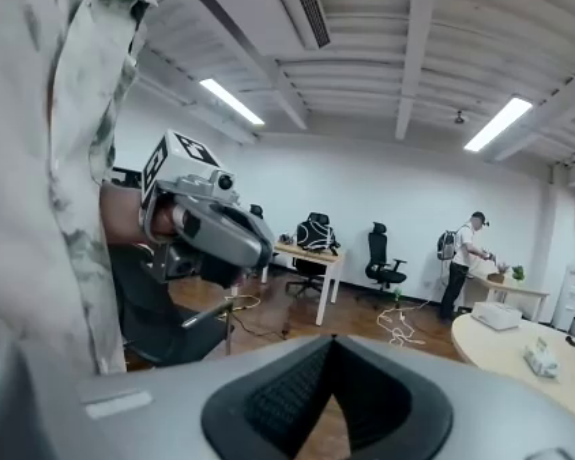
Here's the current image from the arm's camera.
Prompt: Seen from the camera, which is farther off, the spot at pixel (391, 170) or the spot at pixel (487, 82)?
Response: spot at pixel (391, 170)

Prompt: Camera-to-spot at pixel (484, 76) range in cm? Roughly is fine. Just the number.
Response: 122

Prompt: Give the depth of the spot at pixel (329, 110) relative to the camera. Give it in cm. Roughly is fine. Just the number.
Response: 320

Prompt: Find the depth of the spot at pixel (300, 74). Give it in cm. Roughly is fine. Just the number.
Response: 238

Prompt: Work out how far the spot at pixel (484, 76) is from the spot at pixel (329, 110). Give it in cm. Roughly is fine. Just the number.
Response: 238

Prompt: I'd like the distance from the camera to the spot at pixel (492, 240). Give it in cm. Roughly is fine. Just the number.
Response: 226

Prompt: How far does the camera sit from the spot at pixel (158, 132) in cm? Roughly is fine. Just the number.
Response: 287

